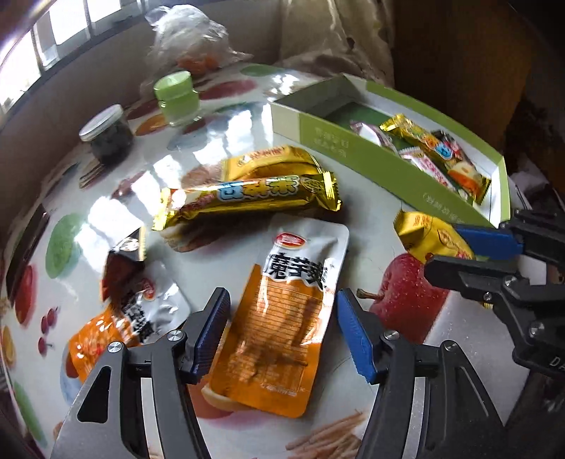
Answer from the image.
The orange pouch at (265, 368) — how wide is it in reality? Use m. 0.051
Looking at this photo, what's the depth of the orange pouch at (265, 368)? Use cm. 10.0
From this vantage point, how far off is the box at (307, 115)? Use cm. 16.3
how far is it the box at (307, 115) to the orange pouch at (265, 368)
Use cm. 18.7
